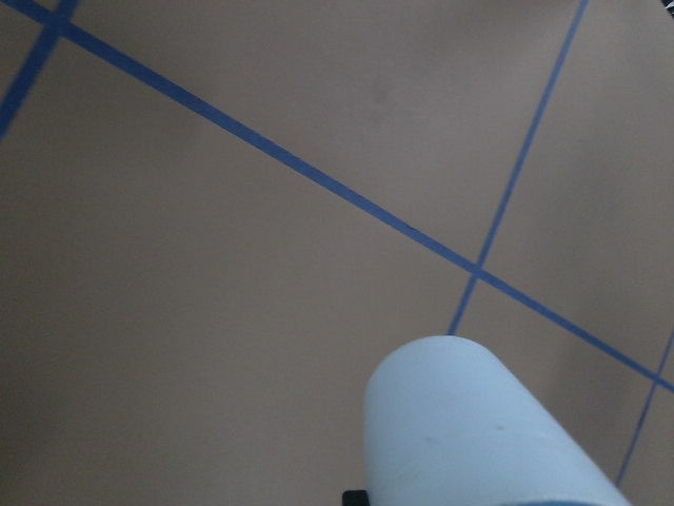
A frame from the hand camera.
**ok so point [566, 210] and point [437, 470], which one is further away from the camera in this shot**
Probably point [566, 210].

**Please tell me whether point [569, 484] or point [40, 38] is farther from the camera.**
Point [40, 38], it's more distant.

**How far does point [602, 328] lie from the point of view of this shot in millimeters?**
Close to 604 mm.

